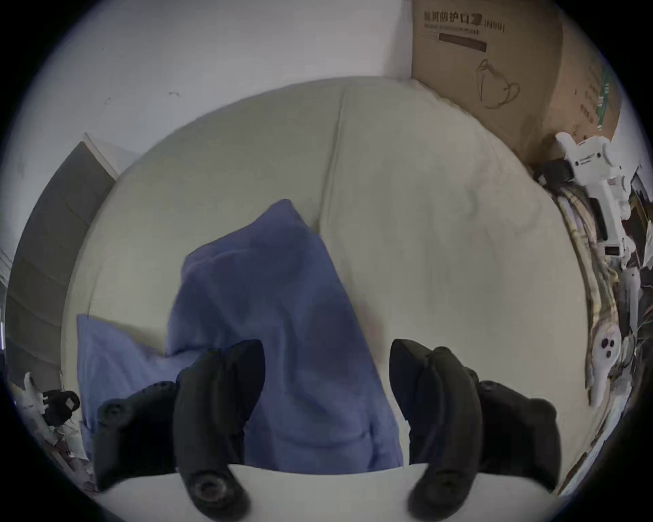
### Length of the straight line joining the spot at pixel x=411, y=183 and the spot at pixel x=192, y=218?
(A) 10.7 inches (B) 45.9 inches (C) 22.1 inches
A

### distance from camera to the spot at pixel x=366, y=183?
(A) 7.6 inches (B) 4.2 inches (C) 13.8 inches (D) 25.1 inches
A

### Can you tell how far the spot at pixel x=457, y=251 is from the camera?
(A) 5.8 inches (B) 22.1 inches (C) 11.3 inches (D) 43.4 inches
A

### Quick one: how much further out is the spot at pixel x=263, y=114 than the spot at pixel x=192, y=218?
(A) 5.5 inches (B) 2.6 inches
A

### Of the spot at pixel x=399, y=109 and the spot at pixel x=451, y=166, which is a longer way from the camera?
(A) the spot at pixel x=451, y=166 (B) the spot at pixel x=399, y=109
B

